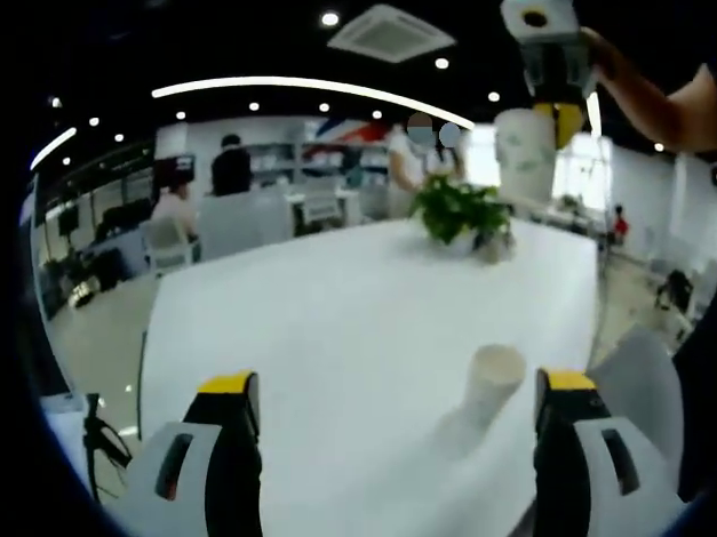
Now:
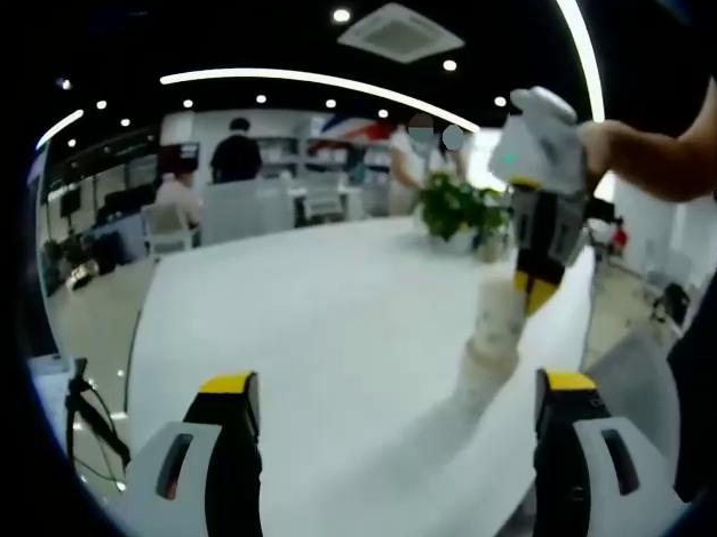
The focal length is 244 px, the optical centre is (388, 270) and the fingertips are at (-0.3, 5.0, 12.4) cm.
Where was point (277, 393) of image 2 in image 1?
[281, 402]
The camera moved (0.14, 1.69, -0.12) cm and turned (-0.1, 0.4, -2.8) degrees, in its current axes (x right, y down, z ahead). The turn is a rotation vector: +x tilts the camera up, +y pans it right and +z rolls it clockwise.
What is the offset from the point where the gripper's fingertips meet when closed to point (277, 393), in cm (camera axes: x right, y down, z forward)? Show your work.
Match in image 1: (281, 402)
Lens distortion: too large to triangulate
Depth ~ 29.3 cm
Right of the camera ~ -16.0 cm
Down from the camera ~ 17.7 cm
From the fingertips = (right, down, depth) - fingertips = (-16.0, 17.7, 29.3) - (-0.3, 5.0, 12.4) = (-15.7, 12.7, 16.9) cm
Between the fingers? no
